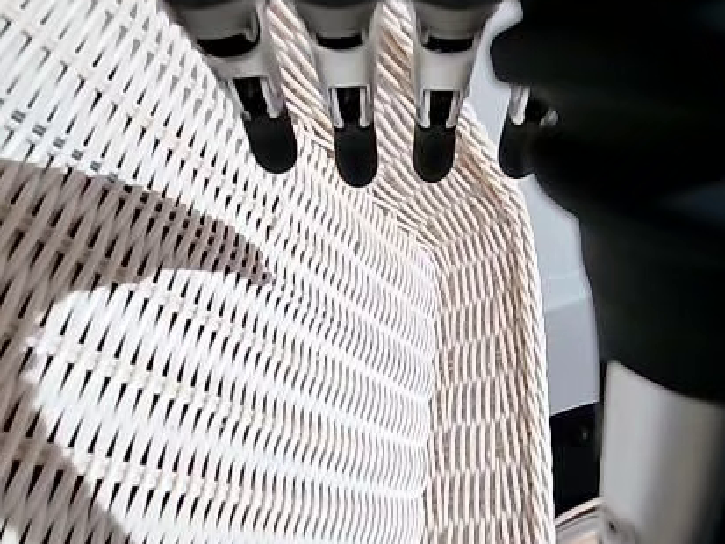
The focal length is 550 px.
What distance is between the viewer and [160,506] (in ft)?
0.504

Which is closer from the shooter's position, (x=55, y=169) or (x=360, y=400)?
(x=55, y=169)

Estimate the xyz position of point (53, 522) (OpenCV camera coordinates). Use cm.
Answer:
(-7.6, 6.2, 13.0)

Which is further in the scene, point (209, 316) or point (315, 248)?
point (315, 248)

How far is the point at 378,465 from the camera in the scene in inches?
9.48

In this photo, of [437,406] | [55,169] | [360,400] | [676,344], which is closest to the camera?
[676,344]

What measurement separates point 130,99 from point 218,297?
69mm

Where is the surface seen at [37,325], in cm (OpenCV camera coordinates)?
(-8.3, 1.4, 13.9)

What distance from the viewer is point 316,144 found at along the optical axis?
0.871 feet

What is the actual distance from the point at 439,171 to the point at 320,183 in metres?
0.106

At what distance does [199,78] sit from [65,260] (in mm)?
94

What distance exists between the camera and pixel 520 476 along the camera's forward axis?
0.840 feet

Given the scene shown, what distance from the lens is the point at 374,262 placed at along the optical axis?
28.1 centimetres

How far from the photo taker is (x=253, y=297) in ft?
0.677

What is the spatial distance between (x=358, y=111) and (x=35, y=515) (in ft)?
0.410

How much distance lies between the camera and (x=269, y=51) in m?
0.115

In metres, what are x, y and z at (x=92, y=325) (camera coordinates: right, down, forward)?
(-0.075, 0.015, 0.152)

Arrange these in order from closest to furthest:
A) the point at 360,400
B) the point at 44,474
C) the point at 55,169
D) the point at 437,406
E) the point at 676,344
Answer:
the point at 676,344 < the point at 44,474 < the point at 55,169 < the point at 360,400 < the point at 437,406

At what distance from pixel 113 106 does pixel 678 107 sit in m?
0.169

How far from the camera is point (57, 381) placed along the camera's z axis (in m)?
0.140

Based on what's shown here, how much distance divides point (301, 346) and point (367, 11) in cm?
14.4

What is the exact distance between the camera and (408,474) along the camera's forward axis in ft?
0.846

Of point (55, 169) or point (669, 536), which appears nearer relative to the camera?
point (669, 536)
